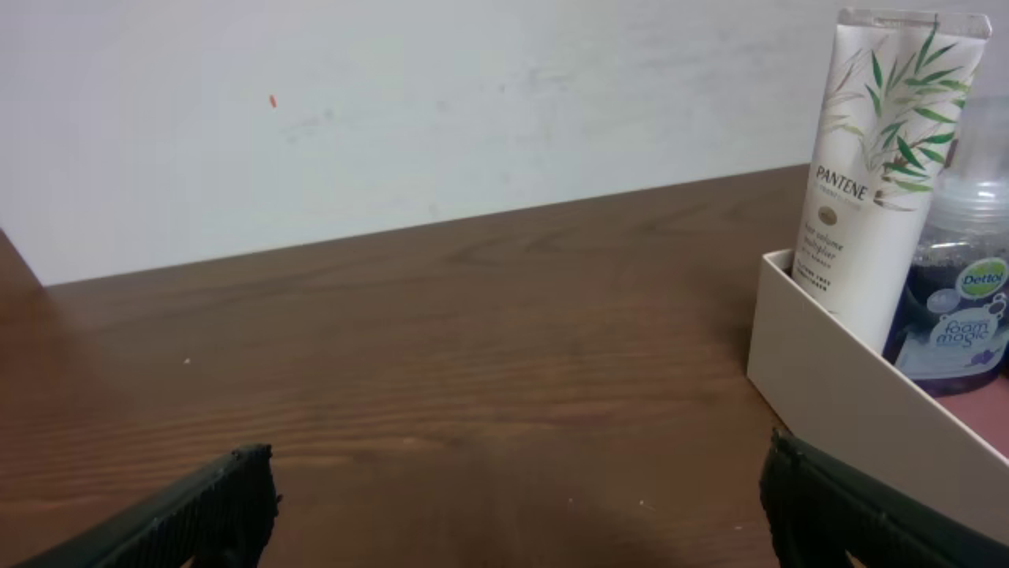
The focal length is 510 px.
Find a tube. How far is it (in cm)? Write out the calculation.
Location: (875, 150)
Opposite edges: (816, 146), (934, 186)
Size in the image = √((934 − 816)² + (186 − 146)²) = 125 px
Real size ≈ 5.2 cm
Distance from the camera = focal length × real size ÷ size in the image = 510 × 5.2 ÷ 125 = 21.2 cm
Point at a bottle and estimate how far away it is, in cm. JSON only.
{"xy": [960, 284], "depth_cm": 25.7}
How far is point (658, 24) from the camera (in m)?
0.53
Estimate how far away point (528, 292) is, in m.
0.46
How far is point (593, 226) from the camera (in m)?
0.56
